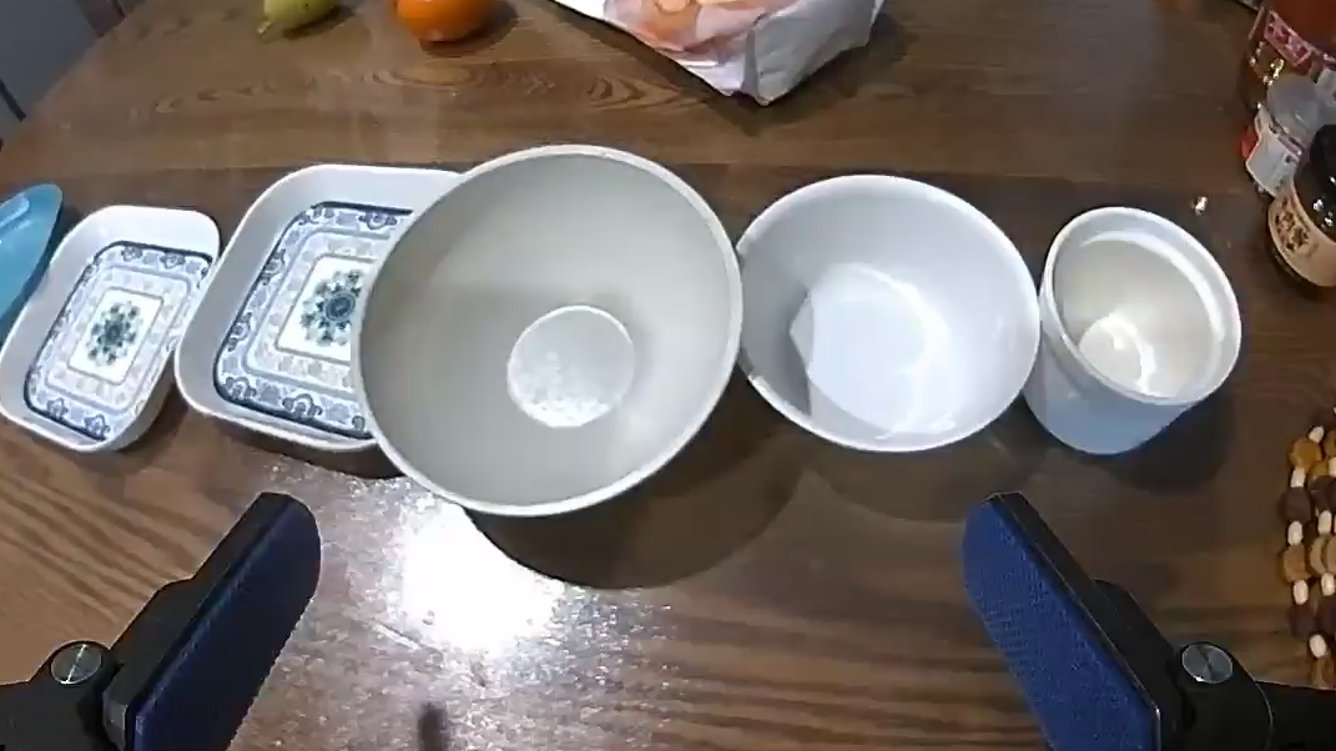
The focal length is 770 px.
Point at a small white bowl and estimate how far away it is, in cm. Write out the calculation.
Pixel: (888, 331)
Edges: (886, 176), (892, 451)
Span in pixels = √((892 - 886)² + (451 - 176)²) = 275 px
True span ≈ 10.8 cm
Depth = focal length × true span / span in pixels = 770 × 10.8 / 275 = 30.2 cm
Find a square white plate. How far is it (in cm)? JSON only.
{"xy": [85, 359], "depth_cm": 35.0}
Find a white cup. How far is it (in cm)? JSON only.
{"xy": [1138, 314], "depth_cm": 27.7}
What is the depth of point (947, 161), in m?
0.365
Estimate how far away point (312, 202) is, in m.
0.390
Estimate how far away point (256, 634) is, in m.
0.087
